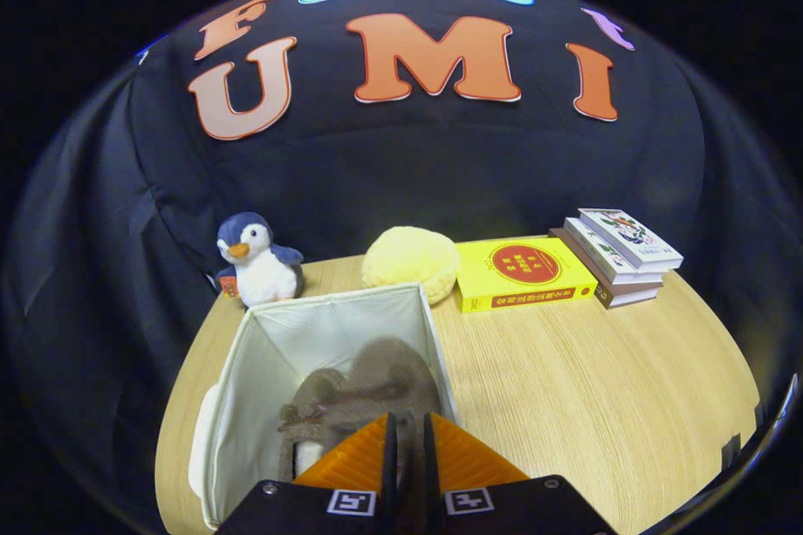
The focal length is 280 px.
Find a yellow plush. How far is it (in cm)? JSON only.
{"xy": [410, 254], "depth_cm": 40.1}
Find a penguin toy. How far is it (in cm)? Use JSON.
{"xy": [266, 268], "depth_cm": 43.3}
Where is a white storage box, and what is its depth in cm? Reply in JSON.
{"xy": [303, 335], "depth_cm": 30.2}
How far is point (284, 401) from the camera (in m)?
0.29
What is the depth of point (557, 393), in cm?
31.5
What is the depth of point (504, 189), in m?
0.59
